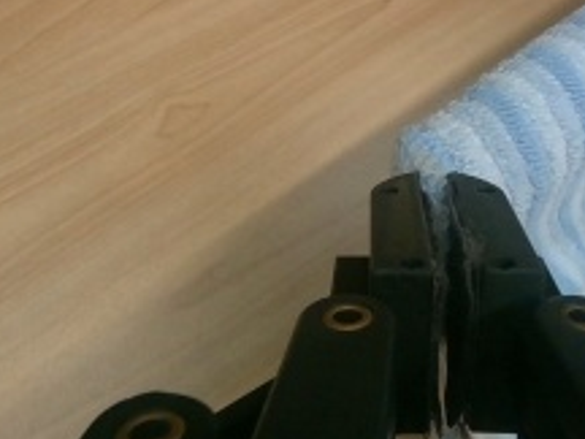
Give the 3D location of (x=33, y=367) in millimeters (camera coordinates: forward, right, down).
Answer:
(186, -75, 43)

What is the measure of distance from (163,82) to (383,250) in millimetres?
161

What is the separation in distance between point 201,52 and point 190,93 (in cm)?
1.9

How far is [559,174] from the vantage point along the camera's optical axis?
0.534 ft

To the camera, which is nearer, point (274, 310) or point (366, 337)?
point (366, 337)

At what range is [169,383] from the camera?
0.603 feet

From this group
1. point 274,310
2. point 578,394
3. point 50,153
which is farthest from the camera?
point 50,153

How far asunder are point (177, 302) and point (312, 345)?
0.129 m

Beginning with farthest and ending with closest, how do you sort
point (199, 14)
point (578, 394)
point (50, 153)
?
point (199, 14) > point (50, 153) > point (578, 394)

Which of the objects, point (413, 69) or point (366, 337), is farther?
point (413, 69)

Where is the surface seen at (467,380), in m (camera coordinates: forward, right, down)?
(0.083, 0.025, 0.023)

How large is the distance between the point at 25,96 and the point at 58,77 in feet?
0.043

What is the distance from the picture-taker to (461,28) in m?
0.242

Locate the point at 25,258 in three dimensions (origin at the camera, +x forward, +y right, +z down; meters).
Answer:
(0.200, -0.083, 0.012)

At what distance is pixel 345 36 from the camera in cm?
23.9

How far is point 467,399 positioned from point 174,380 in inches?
4.70

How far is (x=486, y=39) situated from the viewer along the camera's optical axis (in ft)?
0.786

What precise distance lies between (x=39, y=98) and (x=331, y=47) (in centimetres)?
11.0

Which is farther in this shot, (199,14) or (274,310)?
(199,14)

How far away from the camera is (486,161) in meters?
0.153

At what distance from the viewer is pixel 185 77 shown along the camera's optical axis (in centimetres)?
22.9

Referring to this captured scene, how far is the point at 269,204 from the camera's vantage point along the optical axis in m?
0.207

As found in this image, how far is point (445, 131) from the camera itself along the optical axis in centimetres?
15.1
